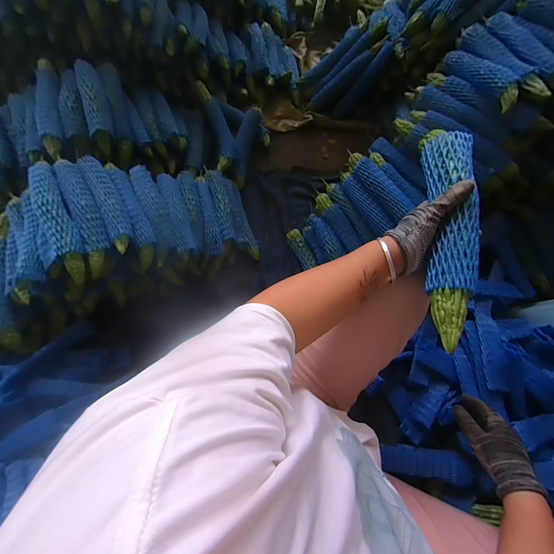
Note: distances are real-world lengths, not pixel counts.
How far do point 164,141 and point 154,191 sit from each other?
231 millimetres

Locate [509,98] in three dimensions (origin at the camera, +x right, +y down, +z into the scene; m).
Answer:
(0.514, -0.394, 0.600)

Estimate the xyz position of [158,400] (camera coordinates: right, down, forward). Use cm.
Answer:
(-6.7, 7.0, 15.4)

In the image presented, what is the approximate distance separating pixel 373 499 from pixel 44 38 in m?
1.238

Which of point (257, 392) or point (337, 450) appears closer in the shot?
point (257, 392)

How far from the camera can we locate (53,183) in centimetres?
59.5

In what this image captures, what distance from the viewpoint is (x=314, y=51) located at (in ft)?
3.698

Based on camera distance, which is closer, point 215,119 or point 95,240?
point 95,240

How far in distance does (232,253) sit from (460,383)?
677 millimetres

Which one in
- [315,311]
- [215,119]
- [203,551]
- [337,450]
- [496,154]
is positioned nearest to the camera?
[203,551]

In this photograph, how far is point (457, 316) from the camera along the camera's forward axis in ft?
1.033

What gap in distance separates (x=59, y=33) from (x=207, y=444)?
1.134m

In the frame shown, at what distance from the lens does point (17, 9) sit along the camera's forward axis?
27.61 inches

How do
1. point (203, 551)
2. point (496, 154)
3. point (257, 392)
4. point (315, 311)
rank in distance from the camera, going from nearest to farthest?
1. point (203, 551)
2. point (257, 392)
3. point (315, 311)
4. point (496, 154)

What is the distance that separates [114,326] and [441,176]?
83.1 centimetres

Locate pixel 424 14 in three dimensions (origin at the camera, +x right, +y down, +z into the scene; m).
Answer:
(0.414, -0.735, 0.762)

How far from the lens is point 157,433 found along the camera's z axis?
13.0 centimetres

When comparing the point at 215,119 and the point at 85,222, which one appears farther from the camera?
the point at 215,119

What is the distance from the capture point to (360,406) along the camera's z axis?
716mm

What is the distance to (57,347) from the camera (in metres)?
0.700

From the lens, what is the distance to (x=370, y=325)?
1.307 feet

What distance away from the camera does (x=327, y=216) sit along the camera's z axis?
2.577 feet

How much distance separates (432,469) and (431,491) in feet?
0.173
